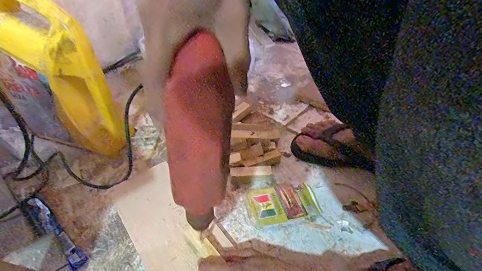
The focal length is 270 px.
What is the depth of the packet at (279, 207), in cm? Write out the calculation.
Opposite edges: (248, 210), (316, 198)
Real span ≈ 11.7 cm
Span in the image = √((316 − 248)² + (210 − 198)²) = 69 px
Depth = focal length × real span / span in the image = 270 × 11.7 / 69 = 45.8 cm
